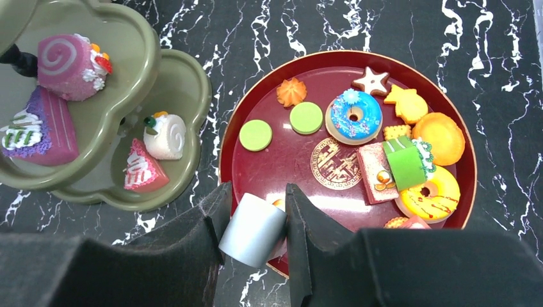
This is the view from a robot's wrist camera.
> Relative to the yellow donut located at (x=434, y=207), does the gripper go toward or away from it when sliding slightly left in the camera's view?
away from
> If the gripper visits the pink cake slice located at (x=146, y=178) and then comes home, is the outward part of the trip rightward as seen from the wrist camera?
no
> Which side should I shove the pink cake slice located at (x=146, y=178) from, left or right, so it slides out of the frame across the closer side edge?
right
